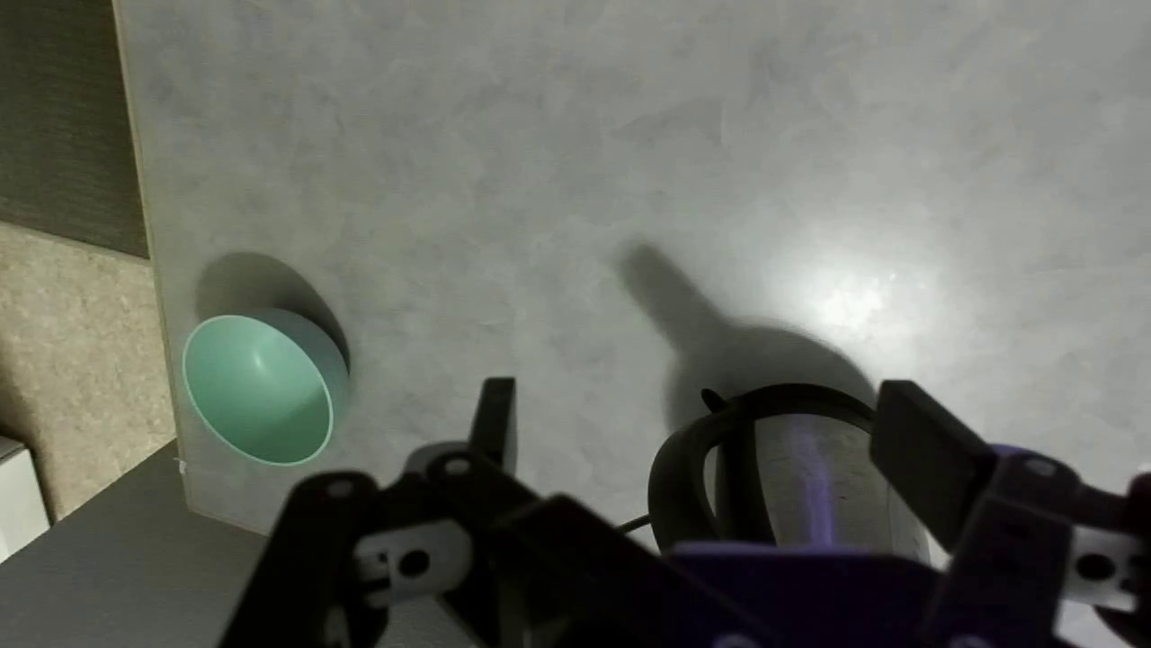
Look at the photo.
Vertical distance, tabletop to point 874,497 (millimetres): 109
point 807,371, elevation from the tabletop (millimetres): 0
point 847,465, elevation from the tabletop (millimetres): 88
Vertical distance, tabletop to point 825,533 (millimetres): 148
